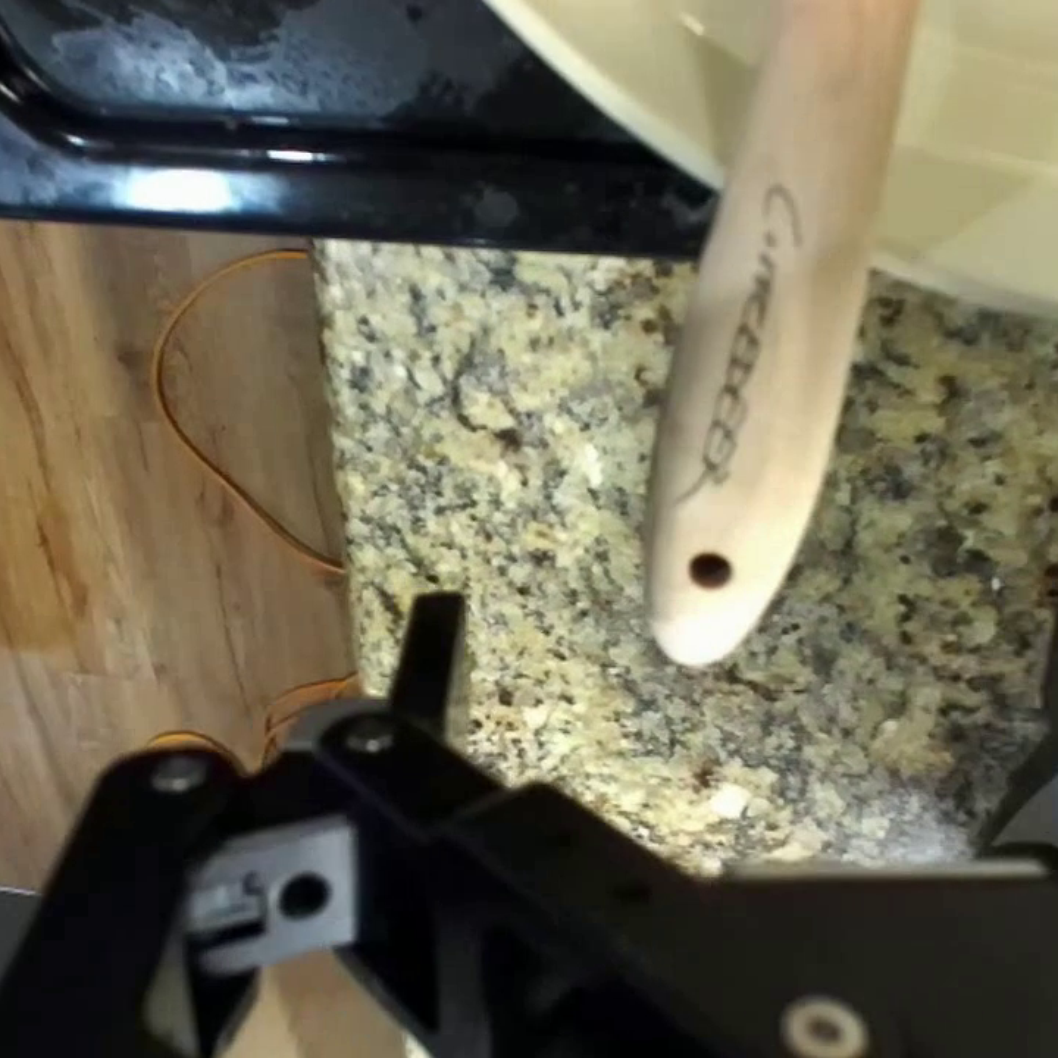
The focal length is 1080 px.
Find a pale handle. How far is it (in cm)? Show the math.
Pixel: (776, 303)
Endpoints: (689, 307), (854, 344)
Apparent size = √((854 - 689)² + (344 - 307)²) = 169 px
Real size ≈ 2.1 cm
Distance from the camera = focal length · real size / apparent size = 1080 · 2.1 / 169 = 13.4 cm
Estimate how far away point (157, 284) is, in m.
1.30
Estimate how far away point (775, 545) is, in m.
0.14
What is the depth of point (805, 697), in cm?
34.8
